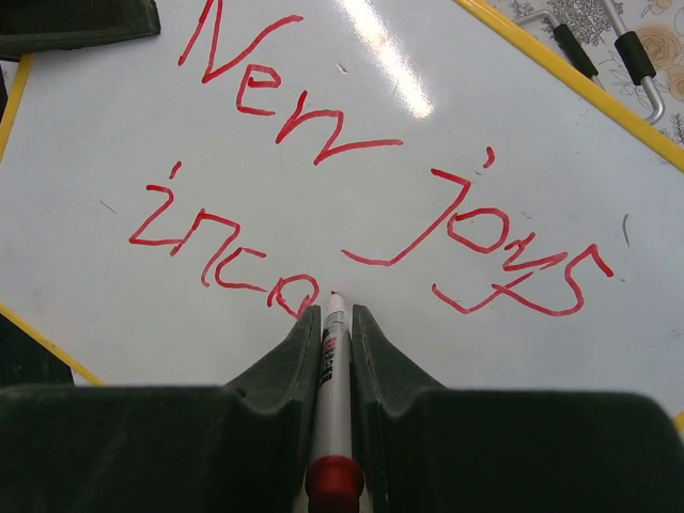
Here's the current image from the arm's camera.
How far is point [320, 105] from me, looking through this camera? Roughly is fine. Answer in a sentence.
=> The camera is 7 in from point [320, 105].
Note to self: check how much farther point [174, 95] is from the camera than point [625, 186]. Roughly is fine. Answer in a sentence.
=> My estimate is 1 in.
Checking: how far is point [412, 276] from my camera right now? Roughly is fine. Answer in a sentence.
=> Point [412, 276] sits about 7 in away.
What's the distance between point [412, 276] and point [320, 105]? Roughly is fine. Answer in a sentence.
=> I get 3 in.
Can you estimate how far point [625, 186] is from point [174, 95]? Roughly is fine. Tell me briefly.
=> Looks like 8 in.
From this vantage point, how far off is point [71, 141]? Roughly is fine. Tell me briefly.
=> About 8 in.
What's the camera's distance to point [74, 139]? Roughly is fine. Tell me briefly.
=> 8 in, roughly.
